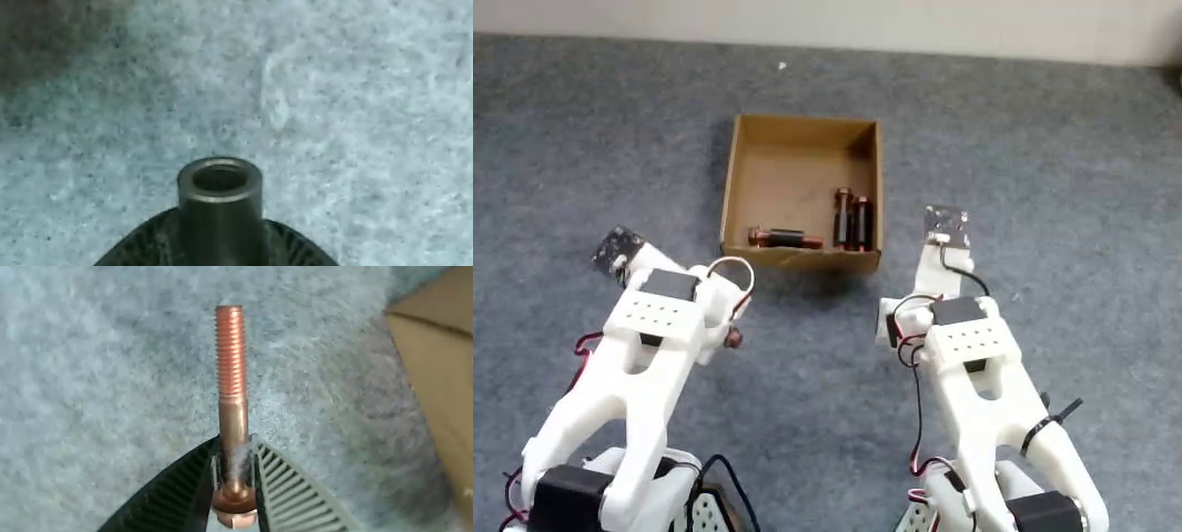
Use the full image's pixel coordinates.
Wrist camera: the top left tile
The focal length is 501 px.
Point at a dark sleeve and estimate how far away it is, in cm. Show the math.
Position in the image: (219, 250)
Endpoints: (180, 245), (266, 234)
Size in pixels = sqrt((266 - 180)^2 + (245 - 234)^2) = 87 px
Real size ≈ 2.0 cm
Distance from the camera = focal length * real size / size in pixels = 501 * 2.0 / 87 = 11.5 cm
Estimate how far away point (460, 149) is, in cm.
13.8
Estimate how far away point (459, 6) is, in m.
0.134
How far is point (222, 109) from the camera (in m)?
0.143
